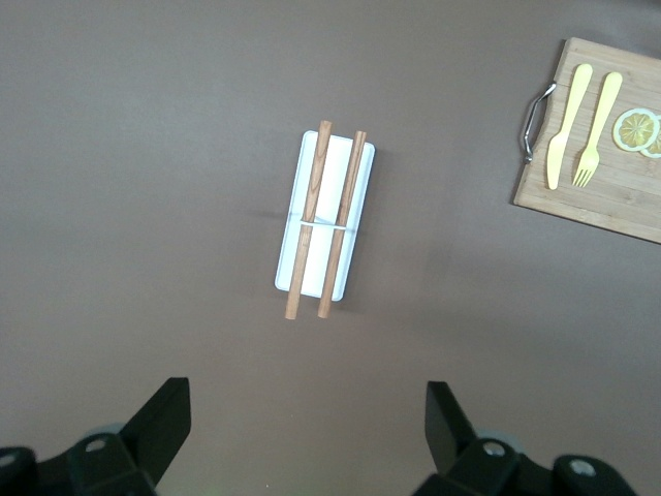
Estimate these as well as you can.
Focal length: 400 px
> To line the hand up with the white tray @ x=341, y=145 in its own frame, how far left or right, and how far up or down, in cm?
right: 2.0 / up: 17.6
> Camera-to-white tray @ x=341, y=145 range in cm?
55.6
